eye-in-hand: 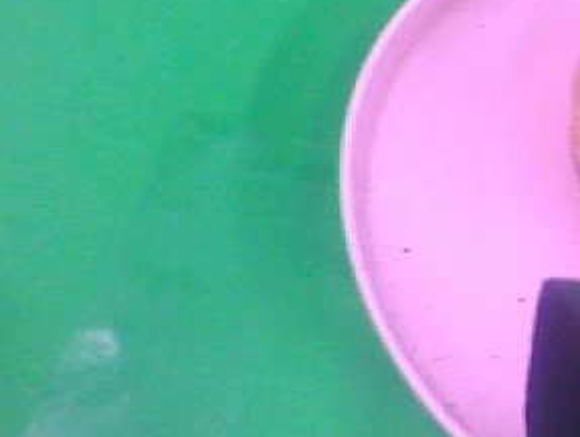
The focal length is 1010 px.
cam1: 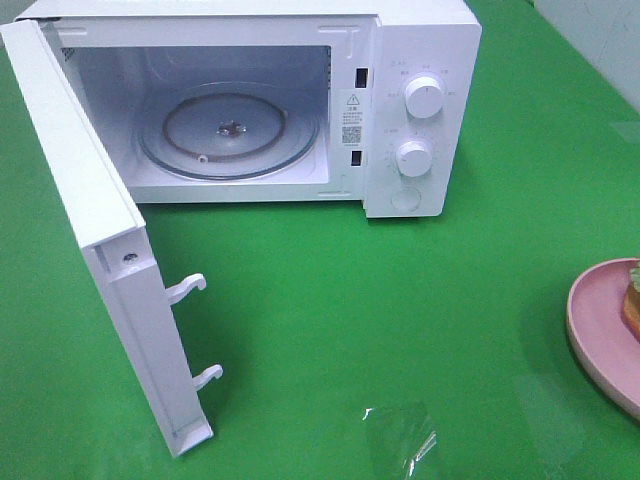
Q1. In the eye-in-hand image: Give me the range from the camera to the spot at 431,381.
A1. Around 32.3 cm.

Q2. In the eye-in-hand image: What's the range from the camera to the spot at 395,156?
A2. Around 34.5 cm.

